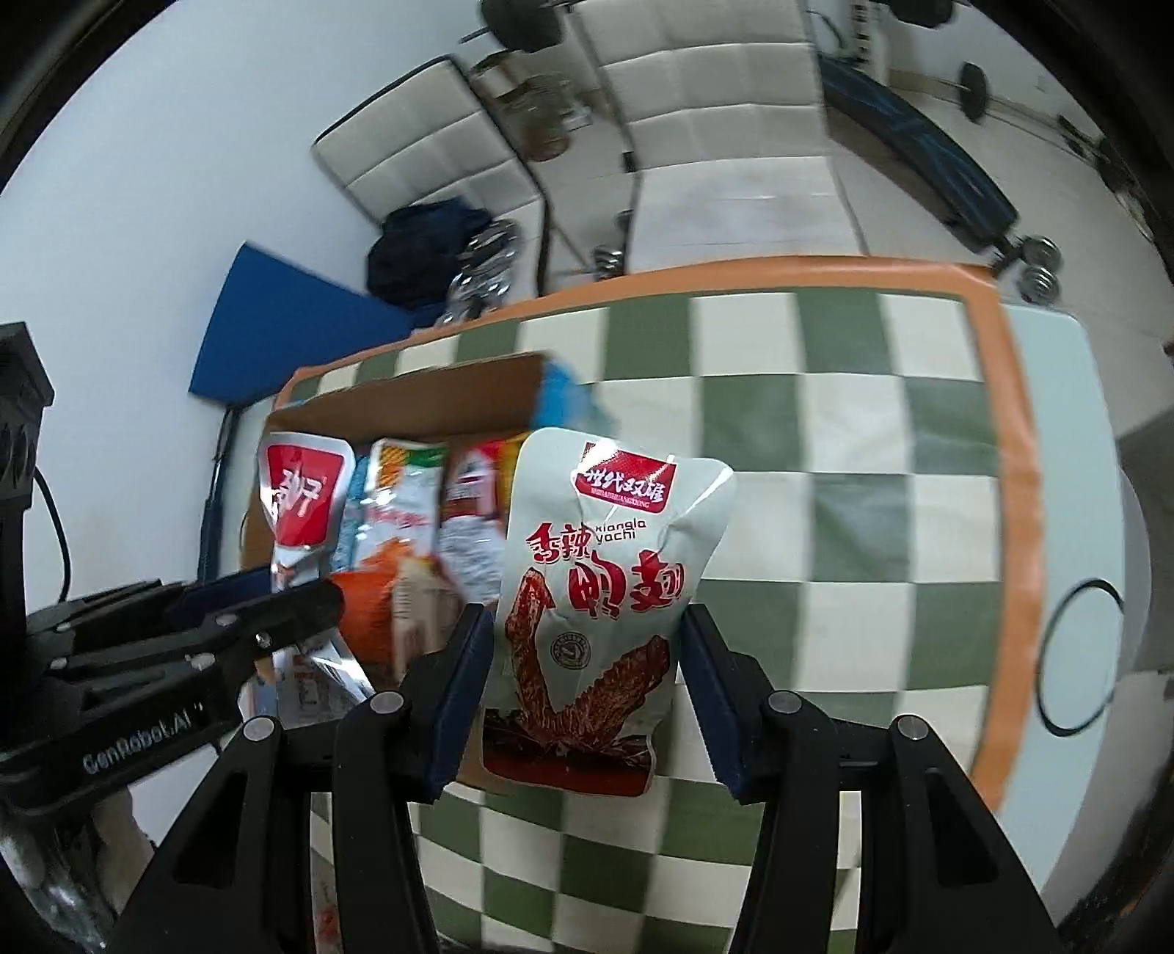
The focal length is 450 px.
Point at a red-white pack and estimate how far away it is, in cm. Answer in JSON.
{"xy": [613, 534], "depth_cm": 11.2}
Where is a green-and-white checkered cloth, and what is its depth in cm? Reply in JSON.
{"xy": [853, 571], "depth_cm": 25.6}
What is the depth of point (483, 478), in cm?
32.2
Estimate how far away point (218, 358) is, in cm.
54.9
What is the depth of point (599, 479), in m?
0.12
